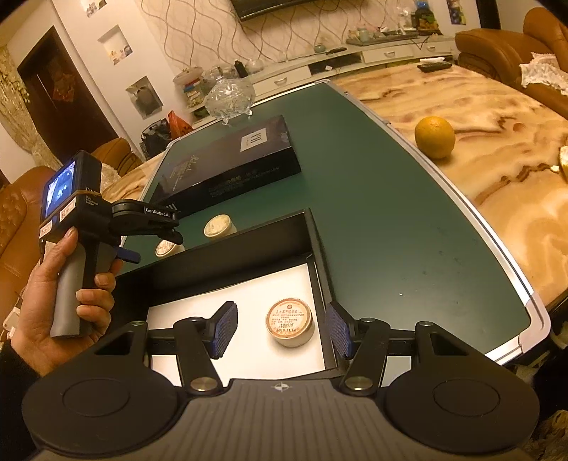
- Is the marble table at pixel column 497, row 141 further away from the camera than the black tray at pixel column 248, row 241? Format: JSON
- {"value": true}
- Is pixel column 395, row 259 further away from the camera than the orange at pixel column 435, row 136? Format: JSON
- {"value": false}
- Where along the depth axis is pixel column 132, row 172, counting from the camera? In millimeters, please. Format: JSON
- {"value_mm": 830}
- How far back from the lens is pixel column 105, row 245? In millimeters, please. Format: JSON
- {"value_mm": 221}
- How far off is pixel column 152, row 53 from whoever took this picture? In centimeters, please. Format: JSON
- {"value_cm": 155.4}
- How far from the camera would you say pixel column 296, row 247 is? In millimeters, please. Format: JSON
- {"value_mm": 279}
